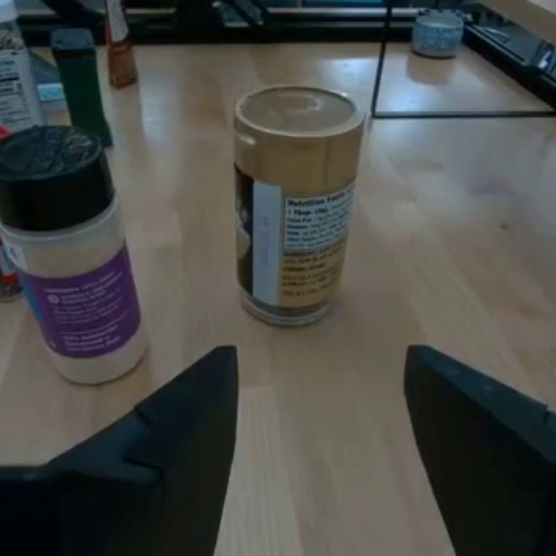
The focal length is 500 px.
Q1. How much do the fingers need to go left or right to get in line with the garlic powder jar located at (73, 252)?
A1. 86 millimeters left

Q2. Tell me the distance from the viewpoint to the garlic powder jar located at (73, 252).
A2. 186 millimeters

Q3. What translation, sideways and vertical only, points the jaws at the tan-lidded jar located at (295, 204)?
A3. 2 millimeters left and 7 millimeters up

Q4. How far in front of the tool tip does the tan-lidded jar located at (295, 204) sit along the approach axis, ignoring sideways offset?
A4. 126 millimeters

